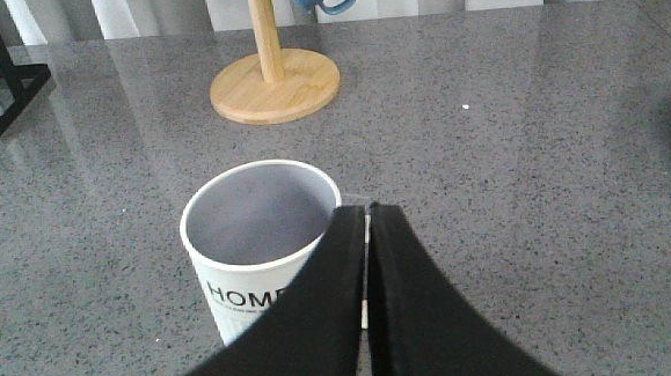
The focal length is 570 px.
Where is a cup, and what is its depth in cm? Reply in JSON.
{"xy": [253, 243], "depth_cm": 35.2}
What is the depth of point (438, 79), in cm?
58.1
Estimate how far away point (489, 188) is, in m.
0.44
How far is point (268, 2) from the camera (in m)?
0.54
